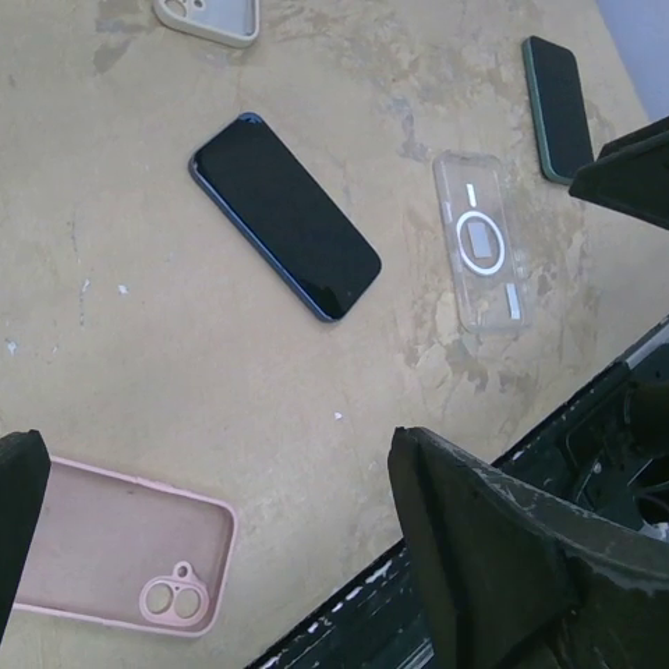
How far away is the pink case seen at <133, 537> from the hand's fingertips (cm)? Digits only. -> 21
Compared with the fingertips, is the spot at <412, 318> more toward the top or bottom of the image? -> Top.
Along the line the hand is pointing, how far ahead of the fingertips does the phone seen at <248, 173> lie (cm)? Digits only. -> 27
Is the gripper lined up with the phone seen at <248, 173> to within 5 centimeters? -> Nope.
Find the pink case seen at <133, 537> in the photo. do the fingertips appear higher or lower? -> Higher.
